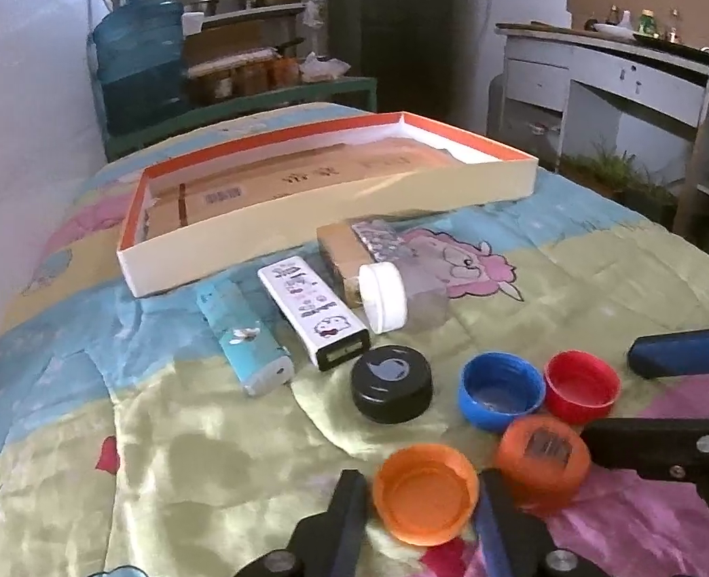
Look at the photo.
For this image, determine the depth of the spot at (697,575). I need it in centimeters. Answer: 7.0 centimeters
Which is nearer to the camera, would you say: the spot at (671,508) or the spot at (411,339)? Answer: the spot at (671,508)
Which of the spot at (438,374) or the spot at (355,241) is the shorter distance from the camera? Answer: the spot at (438,374)
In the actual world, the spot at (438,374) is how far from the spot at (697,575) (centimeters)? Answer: 12.1 centimeters
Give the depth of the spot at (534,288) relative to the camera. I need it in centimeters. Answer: 20.1 centimeters
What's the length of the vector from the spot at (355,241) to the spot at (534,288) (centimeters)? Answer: 9.6 centimeters
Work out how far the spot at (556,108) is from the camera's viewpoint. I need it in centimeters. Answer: 129.1 centimeters
